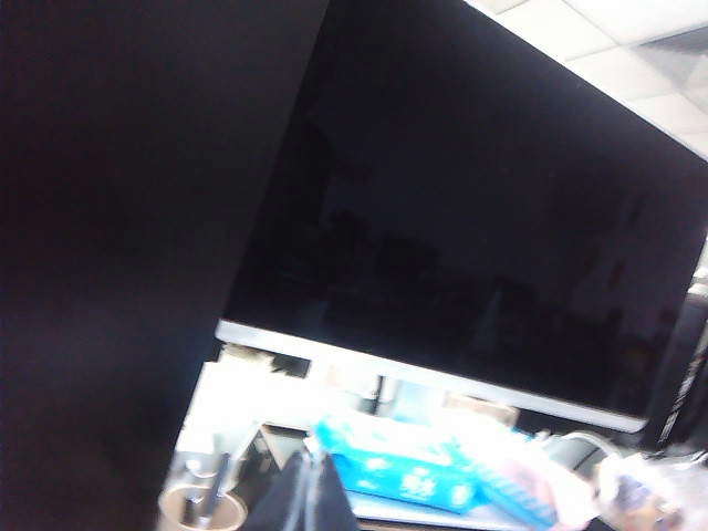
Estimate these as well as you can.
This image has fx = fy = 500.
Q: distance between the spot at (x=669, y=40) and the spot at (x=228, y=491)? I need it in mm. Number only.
3680
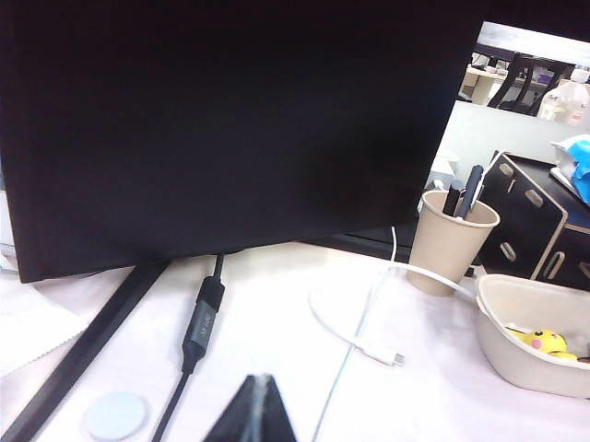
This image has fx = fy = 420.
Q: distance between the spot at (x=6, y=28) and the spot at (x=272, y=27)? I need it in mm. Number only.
148
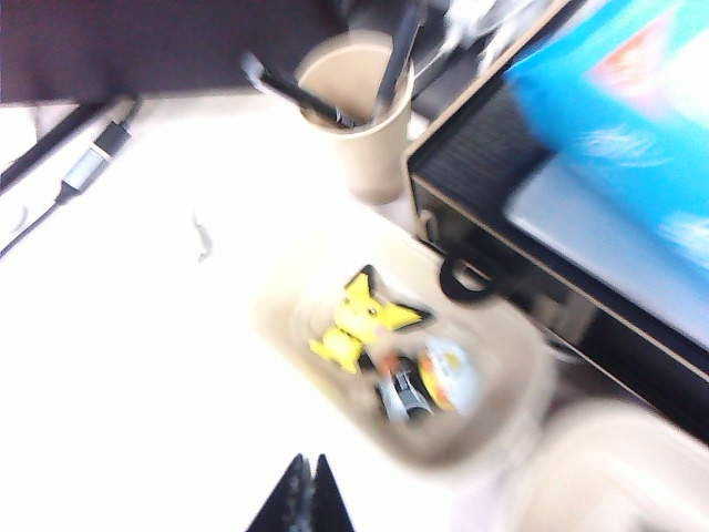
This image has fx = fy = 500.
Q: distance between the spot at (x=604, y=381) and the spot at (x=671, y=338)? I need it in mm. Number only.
110
